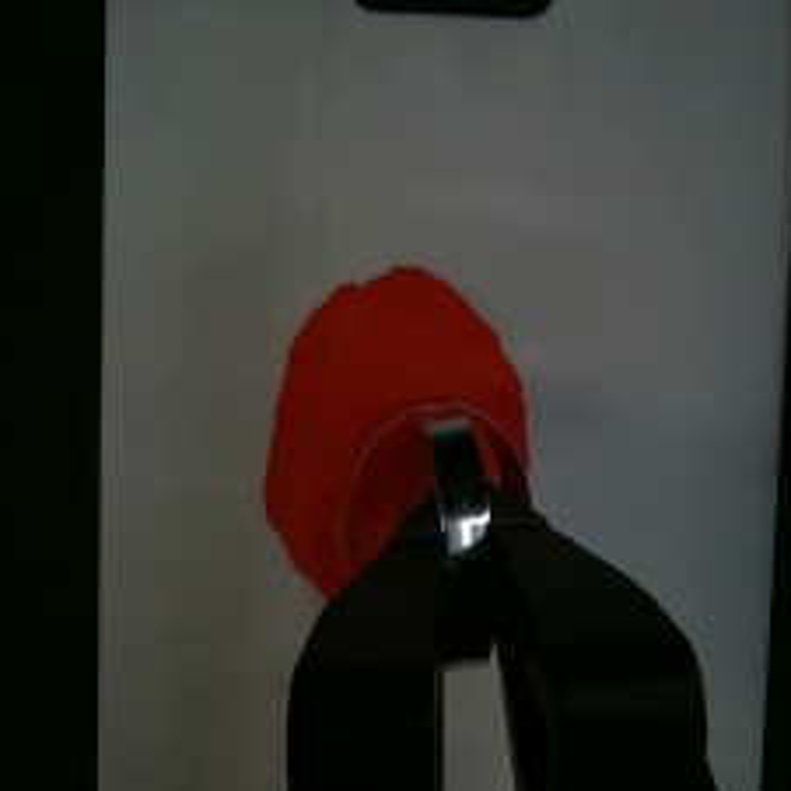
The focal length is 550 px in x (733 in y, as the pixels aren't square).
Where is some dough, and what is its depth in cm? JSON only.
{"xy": [365, 421], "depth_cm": 21.7}
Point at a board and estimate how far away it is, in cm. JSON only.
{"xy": [197, 211], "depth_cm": 22.0}
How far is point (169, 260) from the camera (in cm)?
22.0
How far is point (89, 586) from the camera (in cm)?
22.0
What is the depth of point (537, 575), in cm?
9.4
